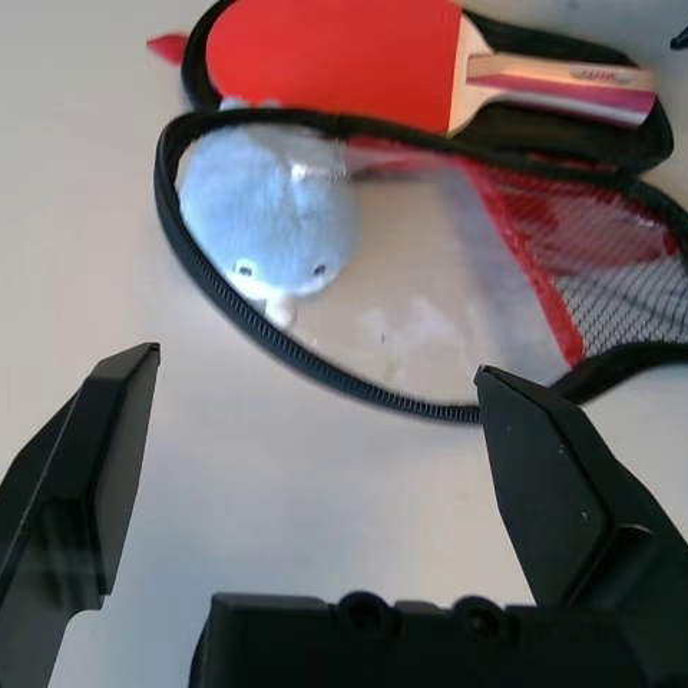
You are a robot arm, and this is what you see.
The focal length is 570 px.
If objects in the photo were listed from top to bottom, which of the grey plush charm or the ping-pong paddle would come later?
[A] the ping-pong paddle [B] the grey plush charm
[B] the grey plush charm

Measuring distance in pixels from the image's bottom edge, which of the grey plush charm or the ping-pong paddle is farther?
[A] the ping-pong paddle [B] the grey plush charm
[A] the ping-pong paddle

